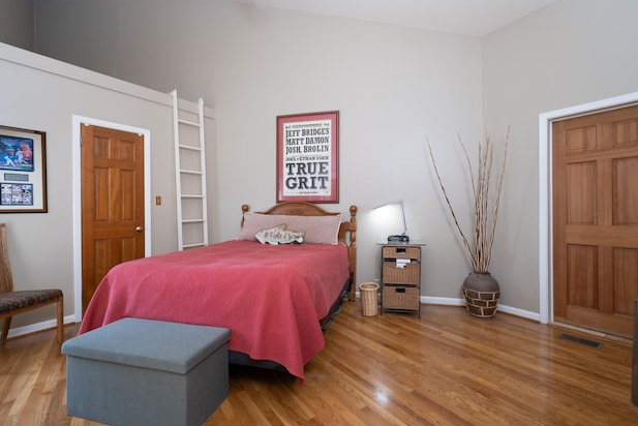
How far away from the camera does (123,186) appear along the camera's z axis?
3367 millimetres

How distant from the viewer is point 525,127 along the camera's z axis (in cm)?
303

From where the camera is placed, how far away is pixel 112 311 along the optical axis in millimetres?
1996

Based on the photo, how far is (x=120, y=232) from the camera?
3.34m

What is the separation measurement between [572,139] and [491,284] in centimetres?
153

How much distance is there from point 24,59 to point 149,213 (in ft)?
5.59

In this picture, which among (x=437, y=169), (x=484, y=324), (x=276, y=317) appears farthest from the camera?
(x=437, y=169)

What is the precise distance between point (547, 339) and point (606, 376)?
0.60m

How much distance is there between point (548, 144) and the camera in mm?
2885

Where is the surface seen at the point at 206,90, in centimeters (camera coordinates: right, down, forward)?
(-159, -173, 435)

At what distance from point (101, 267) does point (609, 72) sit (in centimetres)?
497

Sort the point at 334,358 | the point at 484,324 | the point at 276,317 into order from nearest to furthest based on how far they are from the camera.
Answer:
the point at 276,317, the point at 334,358, the point at 484,324

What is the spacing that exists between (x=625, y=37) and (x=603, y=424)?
9.06ft

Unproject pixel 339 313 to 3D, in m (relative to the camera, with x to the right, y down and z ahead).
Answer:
(0.22, 1.05, 3.18)

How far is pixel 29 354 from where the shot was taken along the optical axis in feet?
7.59

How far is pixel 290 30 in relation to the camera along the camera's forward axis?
3.96 meters

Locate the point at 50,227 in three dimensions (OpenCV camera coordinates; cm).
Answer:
(-247, 14, 285)

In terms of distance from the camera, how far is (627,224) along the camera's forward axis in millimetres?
2485

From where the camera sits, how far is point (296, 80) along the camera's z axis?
3.96 meters

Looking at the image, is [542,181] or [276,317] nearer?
[276,317]

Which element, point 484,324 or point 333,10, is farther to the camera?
point 333,10

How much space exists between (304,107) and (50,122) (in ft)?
8.45

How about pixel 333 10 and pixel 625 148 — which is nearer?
pixel 625 148
